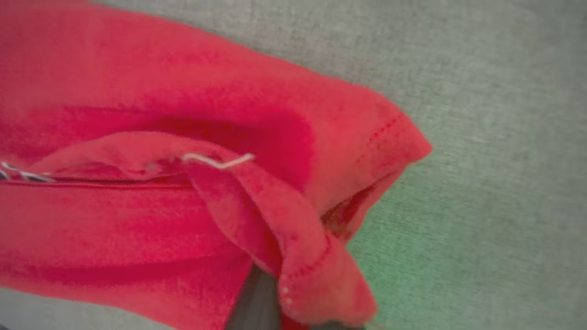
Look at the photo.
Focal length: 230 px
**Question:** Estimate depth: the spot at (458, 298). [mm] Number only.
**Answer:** 95

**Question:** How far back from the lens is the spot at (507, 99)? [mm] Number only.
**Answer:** 86

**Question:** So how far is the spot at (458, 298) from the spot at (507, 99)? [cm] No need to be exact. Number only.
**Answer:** 9

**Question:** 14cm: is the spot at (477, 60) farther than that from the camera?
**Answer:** no

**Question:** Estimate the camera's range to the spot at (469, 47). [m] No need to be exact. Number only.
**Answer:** 0.08

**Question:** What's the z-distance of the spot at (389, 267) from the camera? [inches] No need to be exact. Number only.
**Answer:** 4

